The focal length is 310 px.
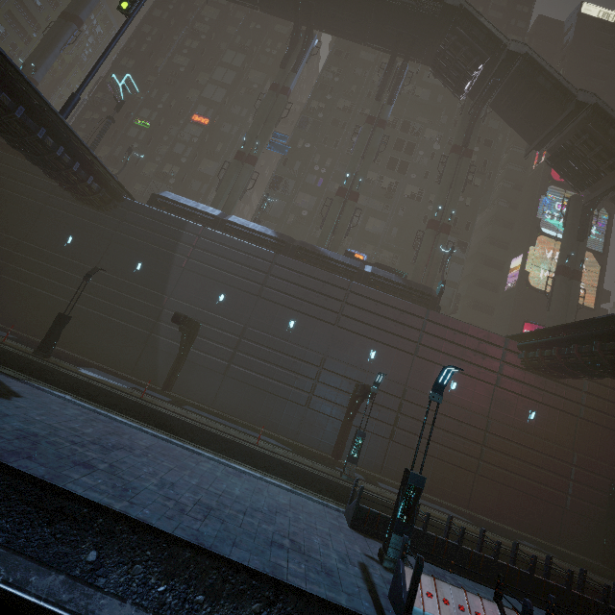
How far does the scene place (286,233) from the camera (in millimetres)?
35875

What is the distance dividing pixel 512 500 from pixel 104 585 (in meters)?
23.8

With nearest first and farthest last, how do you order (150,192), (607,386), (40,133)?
(40,133) < (607,386) < (150,192)

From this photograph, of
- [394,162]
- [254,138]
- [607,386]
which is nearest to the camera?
[607,386]

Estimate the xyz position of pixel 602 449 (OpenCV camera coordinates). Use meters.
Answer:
(20.17, 9.71, 21.06)

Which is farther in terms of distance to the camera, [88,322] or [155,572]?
[88,322]

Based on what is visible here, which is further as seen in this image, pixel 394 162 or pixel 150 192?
pixel 394 162

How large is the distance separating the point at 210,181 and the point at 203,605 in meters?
38.7

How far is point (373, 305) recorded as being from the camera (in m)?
22.6

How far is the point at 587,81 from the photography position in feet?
137

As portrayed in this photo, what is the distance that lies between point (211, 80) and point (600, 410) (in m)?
51.4

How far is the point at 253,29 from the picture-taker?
41.0 m

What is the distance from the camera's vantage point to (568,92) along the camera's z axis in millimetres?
25312

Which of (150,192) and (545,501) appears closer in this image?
(545,501)

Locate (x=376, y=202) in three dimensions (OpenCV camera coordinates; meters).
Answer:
(8.56, -13.11, 38.31)

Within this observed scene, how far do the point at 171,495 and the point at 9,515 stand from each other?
3.01 m

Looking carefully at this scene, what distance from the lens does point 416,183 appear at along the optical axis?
38.0 metres

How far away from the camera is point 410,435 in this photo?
20.6 m

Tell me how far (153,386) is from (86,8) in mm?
42818

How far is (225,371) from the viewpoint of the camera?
69.5ft

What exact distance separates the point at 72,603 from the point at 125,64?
5285 centimetres

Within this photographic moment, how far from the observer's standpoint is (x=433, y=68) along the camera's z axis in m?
30.2

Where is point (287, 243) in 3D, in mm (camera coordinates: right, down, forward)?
(-1540, -4994, 24031)
